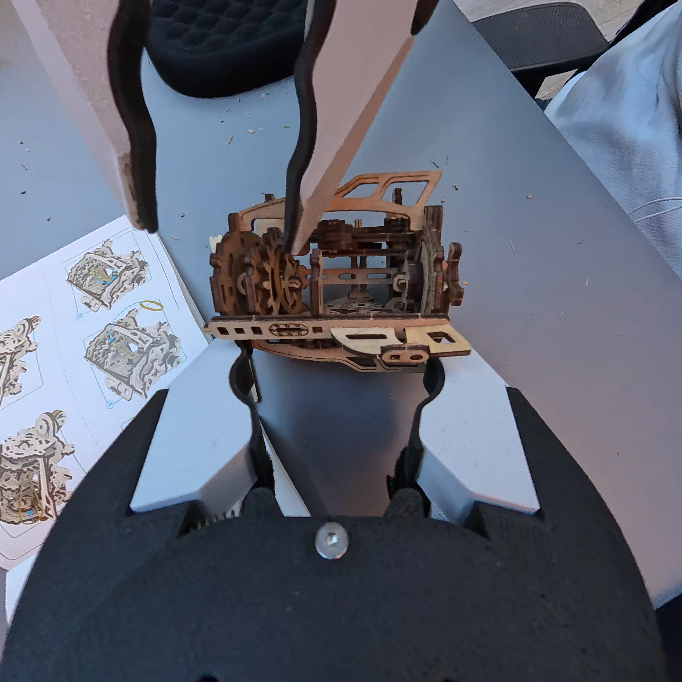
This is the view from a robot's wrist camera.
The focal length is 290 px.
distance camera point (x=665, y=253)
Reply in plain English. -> 19.4 cm or so.
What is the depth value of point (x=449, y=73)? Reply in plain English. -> That's 20.0 cm.
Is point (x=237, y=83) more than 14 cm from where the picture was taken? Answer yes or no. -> Yes.
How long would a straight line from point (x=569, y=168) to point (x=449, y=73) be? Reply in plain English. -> I get 10.6 cm.
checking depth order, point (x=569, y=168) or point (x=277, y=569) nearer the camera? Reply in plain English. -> That would be point (x=277, y=569).
